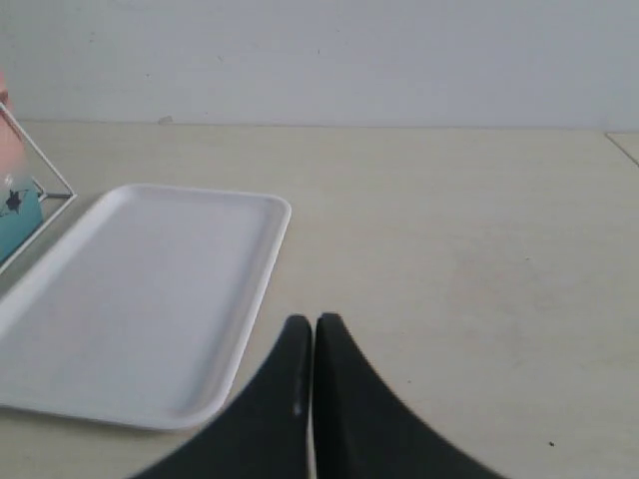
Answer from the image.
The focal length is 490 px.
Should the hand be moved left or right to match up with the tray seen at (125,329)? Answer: The tray seen at (125,329)? left.
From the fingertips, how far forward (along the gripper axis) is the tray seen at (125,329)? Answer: That'd be 208 mm.
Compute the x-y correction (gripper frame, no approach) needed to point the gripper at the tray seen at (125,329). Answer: You'd move 137 mm to the left and 128 mm down.
